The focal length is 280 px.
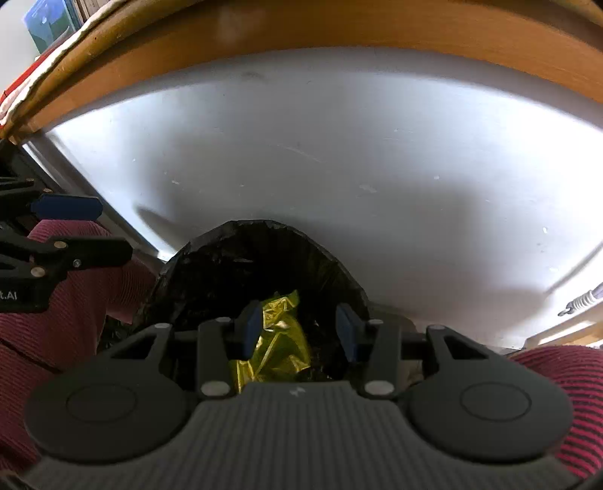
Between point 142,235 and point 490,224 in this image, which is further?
point 142,235

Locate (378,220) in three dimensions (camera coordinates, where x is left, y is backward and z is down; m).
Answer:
(-0.078, -0.269, -0.021)

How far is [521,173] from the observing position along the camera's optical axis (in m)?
0.152

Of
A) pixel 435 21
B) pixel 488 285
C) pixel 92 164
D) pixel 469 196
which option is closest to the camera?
pixel 435 21

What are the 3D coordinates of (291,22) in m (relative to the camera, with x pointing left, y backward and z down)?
(0.004, -0.107, -0.108)

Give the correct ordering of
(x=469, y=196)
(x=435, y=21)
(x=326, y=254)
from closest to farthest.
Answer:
(x=435, y=21)
(x=469, y=196)
(x=326, y=254)

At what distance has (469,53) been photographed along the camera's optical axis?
0.295 feet

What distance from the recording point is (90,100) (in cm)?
20.5

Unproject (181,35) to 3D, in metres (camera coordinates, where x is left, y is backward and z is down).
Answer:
(0.071, -0.125, -0.124)

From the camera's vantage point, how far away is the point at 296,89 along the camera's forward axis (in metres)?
0.170

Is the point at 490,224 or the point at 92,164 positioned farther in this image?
the point at 92,164

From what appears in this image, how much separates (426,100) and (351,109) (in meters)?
0.051

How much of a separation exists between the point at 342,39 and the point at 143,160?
0.308m

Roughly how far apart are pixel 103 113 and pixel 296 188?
9.91 inches

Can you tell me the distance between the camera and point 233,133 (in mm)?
229

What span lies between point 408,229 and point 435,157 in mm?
99

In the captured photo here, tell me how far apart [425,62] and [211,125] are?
0.598 ft

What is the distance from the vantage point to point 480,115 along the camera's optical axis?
5.23 inches

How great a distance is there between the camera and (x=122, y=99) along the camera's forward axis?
0.723 feet

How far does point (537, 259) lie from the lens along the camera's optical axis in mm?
217

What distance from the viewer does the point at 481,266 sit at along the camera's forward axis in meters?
0.268

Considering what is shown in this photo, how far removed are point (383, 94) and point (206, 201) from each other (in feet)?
0.906

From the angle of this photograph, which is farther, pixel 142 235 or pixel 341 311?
pixel 142 235
